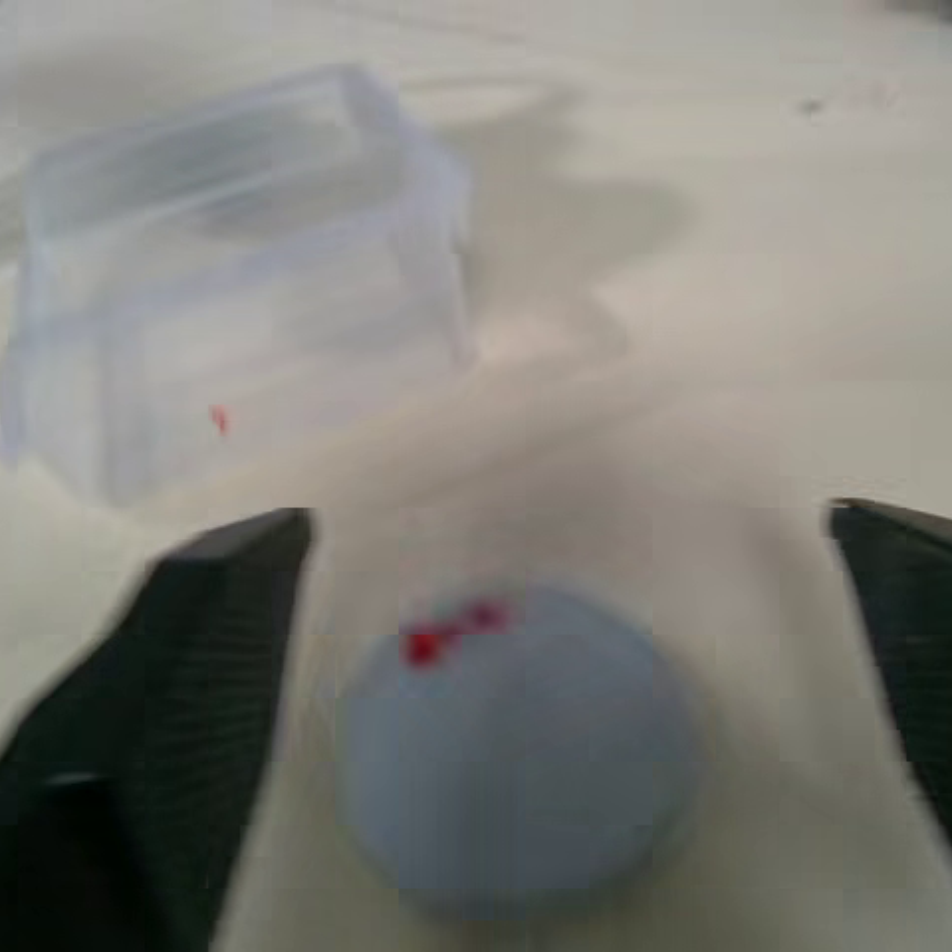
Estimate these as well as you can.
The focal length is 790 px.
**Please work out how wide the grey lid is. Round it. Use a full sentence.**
The span of the grey lid from edge to edge is 0.05 m.

